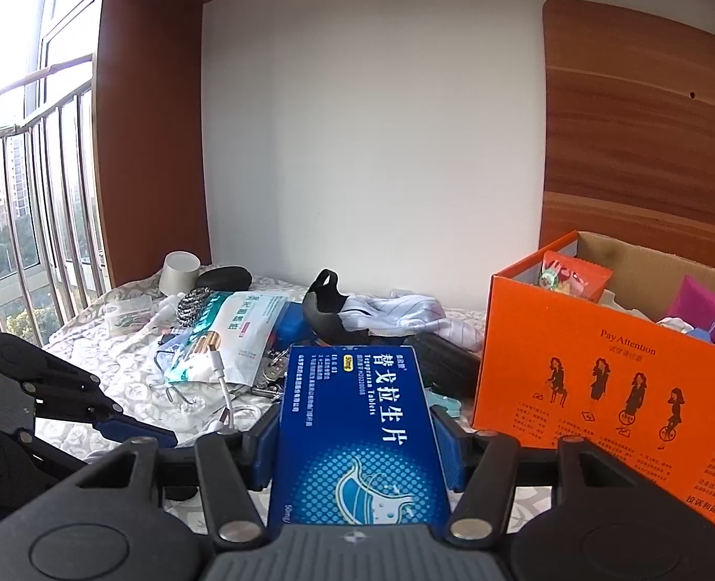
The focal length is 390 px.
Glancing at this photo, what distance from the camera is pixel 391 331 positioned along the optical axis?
0.308 meters

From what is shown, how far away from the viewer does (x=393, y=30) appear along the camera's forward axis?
1.281 feet

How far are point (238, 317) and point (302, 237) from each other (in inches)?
8.77

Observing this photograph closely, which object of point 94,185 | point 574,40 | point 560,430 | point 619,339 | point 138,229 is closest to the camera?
point 619,339

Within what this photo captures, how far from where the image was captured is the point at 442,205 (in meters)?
0.440

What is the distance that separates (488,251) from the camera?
43.5 centimetres

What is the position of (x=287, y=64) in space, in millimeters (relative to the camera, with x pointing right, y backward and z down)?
(-94, -461, -309)

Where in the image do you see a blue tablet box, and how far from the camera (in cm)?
(358,433), 10.3 cm

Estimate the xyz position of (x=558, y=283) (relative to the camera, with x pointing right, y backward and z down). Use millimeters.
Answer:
(124, -219, -6)

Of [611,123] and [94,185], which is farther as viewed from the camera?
[94,185]

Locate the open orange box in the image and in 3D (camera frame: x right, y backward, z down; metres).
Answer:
[615, 386], at (0.136, -0.167, 0.048)

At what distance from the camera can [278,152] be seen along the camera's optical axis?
1.669 feet

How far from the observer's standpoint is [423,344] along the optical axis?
0.889ft

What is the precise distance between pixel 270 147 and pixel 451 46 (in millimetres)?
277

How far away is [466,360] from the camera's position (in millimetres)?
256

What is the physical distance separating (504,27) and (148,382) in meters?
0.504

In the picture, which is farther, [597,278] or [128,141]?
[128,141]

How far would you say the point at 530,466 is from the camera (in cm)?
7.6

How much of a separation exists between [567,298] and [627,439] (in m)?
0.088
